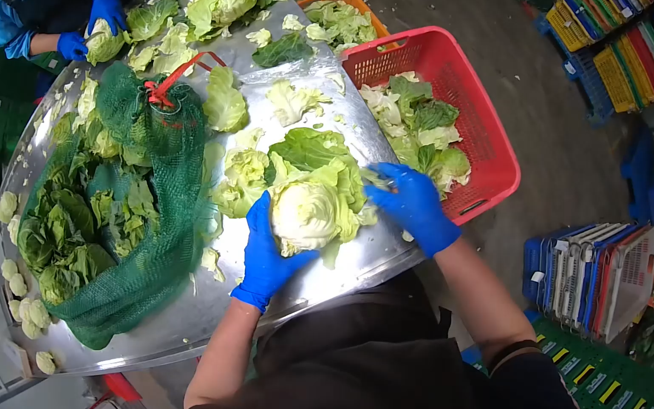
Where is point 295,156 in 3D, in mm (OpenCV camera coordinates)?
(-59, -89, 480)

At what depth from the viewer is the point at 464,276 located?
0.973 feet

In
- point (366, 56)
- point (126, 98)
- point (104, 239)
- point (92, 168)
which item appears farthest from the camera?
point (366, 56)

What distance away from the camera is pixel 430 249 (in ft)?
1.05

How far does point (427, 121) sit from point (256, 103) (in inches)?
25.56

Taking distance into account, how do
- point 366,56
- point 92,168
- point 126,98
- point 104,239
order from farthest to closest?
point 366,56, point 104,239, point 92,168, point 126,98

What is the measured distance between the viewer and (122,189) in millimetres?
502

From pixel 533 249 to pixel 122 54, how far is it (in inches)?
90.41

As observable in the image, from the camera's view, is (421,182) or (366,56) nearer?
(421,182)

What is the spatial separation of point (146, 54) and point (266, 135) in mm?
457

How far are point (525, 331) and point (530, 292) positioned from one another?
1.58 m

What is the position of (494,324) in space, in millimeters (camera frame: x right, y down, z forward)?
(210, 154, 255)

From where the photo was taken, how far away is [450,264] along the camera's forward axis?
316 mm

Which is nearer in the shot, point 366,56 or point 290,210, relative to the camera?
point 290,210

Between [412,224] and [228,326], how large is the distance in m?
0.30

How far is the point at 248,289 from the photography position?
1.226ft

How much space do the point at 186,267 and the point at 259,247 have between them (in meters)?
0.22

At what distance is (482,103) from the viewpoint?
2.337 feet

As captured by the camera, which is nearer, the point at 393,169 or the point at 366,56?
the point at 393,169

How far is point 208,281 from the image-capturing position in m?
0.50

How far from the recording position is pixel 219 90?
490 mm

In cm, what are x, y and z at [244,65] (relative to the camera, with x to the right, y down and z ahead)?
(-18.7, -31.2, 51.3)

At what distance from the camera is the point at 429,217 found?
334 mm
